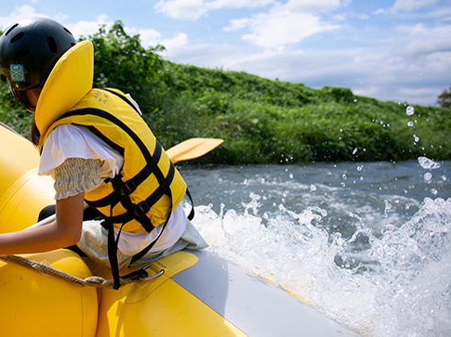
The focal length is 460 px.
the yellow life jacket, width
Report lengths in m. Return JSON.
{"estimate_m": 0.31}
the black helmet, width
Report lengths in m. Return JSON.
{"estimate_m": 0.24}
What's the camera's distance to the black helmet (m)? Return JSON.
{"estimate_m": 1.33}
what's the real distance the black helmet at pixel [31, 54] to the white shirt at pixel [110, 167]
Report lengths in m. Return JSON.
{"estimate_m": 0.42}
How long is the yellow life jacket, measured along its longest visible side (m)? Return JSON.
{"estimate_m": 0.54}
